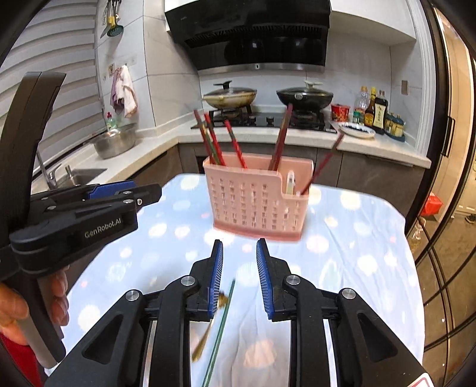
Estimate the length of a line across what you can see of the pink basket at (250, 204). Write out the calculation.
True size ~ 17.7 cm
Opposite edges: (208, 191), (308, 201)
Size in pixels = sqrt((308 - 208)**2 + (201 - 191)**2) = 100 px
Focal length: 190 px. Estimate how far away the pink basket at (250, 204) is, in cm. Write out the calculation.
Depth = focal length * true size / size in pixels = 190 * 17.7 / 100 = 33.6 cm
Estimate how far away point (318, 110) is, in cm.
84.3
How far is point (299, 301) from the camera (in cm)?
6.5
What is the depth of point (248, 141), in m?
0.79
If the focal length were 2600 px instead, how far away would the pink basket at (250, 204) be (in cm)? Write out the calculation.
Depth = focal length * true size / size in pixels = 2600 * 17.7 / 100 = 460.2 cm
